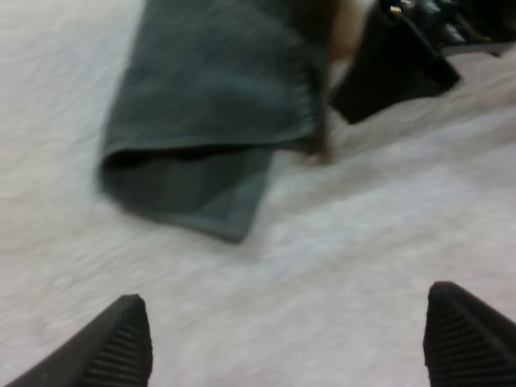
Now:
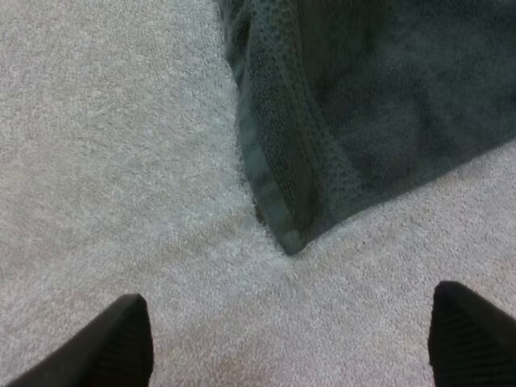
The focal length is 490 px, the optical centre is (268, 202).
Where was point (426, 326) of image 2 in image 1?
hidden
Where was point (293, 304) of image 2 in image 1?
[329, 287]
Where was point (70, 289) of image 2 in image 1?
[129, 251]
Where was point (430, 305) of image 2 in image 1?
hidden
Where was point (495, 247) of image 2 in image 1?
out of view
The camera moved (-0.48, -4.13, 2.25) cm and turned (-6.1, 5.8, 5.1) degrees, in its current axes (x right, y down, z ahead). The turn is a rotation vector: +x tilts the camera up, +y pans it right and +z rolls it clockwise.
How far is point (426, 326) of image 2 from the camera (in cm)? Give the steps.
Same point in image 1: hidden, so can't triangulate
Depth ≈ 28.5 cm
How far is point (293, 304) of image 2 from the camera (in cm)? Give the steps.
Same point in image 1: (329, 287)
Lens distortion: small
Without the rotation = (329, 287) rotated by (6.1, -5.8, -5.1) degrees = (284, 230)
Shift in y = 230 − 304 = -74 px
Pixels from centre = 230 − 202 = 28 px
Depth = (focal length × move down − pixels from centre × move ahead) ÷ shift = (490 × (-4.13) − 28 × 2.25) ÷ (-74) = (-2023.7 − 63) ÷ (-74) = -2086.7 ÷ (-74) = 28.2 cm
